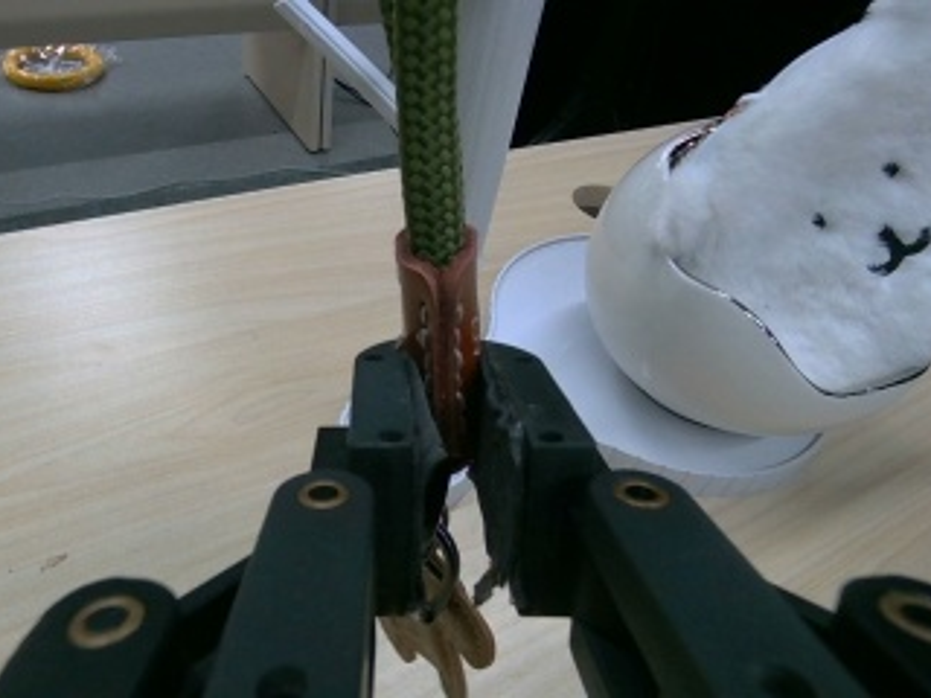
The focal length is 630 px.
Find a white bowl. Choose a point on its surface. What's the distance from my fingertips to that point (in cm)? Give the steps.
Where the fingertips would meet: pixel (446, 391), depth: about 11.4 cm
White bowl: pixel (693, 347), depth: about 22.6 cm
Forward = object depth - fingertip depth = 22.6 - 11.4 = 11.2 cm
Right of the fingertips: about 9.8 cm
Down from the fingertips: about -0.8 cm
Straight-line distance = sqrt(forward^2 + right^2 + down^2) = sqrt(11.2^2 + 9.8^2 + (-0.8)^2) = 14.9 cm
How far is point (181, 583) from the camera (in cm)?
21.5
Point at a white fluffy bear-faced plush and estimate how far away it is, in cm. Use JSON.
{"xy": [830, 213], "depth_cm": 22.3}
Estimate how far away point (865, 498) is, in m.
0.274
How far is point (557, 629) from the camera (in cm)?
21.8
